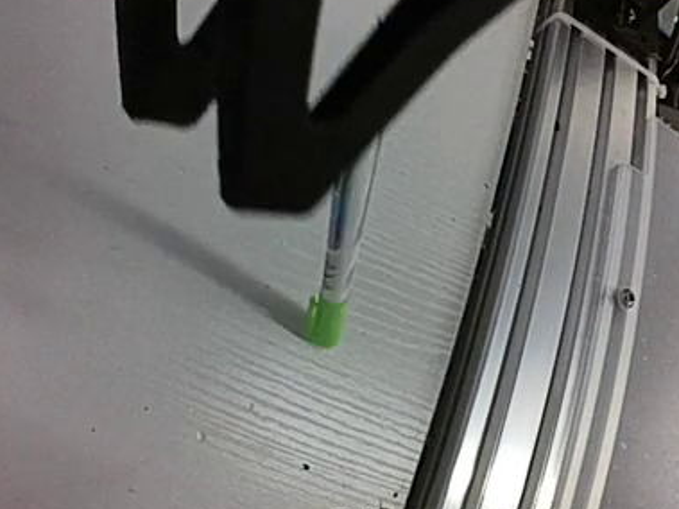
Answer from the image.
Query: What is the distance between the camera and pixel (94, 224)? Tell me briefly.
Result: Pixel (94, 224) has a depth from the camera of 9.3 inches.
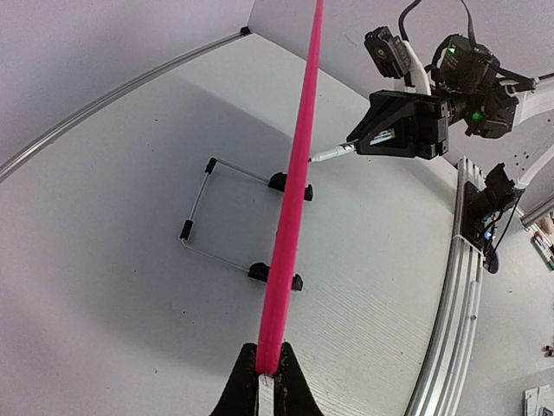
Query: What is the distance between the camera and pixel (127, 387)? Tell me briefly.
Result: Pixel (127, 387) has a depth from the camera of 10.5 inches.
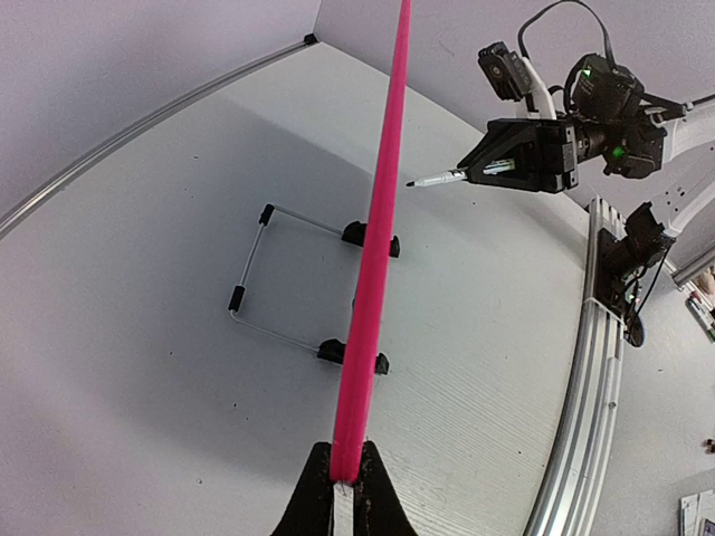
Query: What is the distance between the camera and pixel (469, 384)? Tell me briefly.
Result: Pixel (469, 384) has a depth from the camera of 16.3 inches.
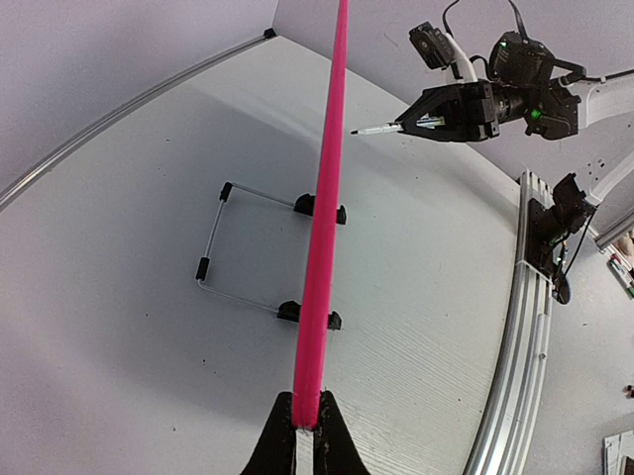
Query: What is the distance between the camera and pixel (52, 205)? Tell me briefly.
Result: Pixel (52, 205) has a depth from the camera of 14.5 inches.
